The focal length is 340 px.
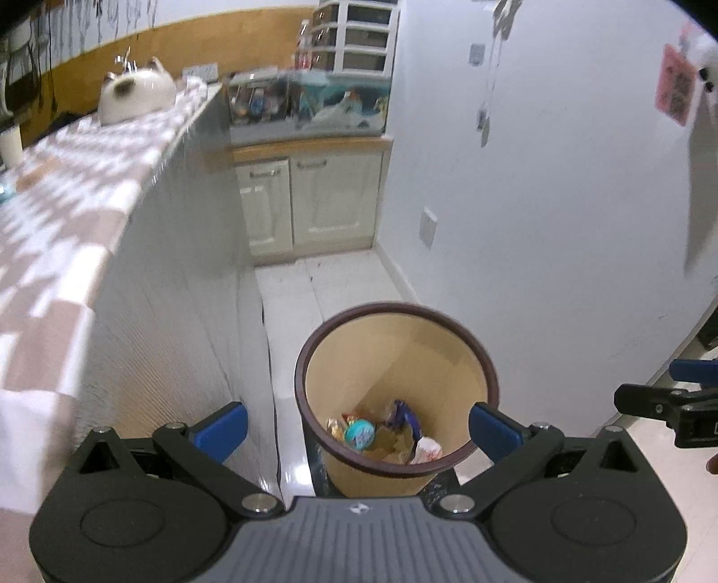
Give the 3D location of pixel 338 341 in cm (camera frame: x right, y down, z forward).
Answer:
(-2.8, 1.9, 46.5)

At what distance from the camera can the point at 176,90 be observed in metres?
0.52

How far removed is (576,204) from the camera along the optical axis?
456 mm

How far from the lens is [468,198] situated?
759 millimetres

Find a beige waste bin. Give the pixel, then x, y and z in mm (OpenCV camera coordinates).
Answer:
(394, 353), at (58, 42, 532)

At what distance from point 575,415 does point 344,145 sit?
3.496 feet

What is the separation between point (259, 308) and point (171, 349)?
84.8cm

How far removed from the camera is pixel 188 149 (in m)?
0.31

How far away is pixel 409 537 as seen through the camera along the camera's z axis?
0.167 ft

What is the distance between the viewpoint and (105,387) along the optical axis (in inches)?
3.86

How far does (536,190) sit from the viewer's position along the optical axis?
53.9cm

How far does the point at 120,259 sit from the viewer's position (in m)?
0.13

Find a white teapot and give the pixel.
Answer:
[135,97]

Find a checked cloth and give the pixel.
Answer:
[68, 215]

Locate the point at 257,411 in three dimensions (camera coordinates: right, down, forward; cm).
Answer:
(-19.6, 16.4, 61.5)

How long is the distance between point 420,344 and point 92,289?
1.482 ft

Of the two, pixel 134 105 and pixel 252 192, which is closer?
pixel 134 105

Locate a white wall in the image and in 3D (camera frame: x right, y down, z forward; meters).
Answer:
(538, 215), at (0.348, -0.216, 0.556)

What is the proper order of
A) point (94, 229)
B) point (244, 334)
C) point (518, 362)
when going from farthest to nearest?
point (518, 362) > point (244, 334) > point (94, 229)

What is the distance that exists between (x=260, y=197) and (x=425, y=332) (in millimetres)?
886
